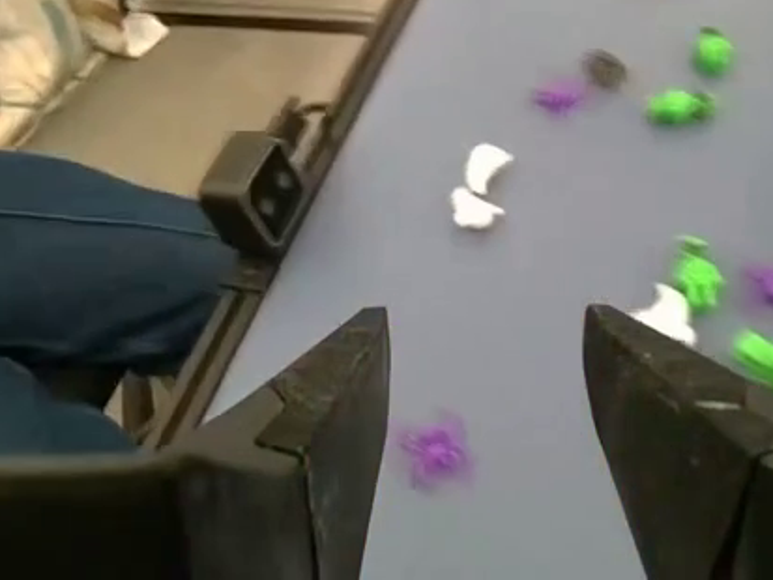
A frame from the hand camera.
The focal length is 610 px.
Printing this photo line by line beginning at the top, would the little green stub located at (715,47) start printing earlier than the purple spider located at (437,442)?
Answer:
Yes
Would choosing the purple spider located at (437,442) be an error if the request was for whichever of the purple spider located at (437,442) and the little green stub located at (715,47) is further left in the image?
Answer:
No
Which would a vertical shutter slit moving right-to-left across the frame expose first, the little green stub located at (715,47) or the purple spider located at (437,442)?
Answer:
The little green stub
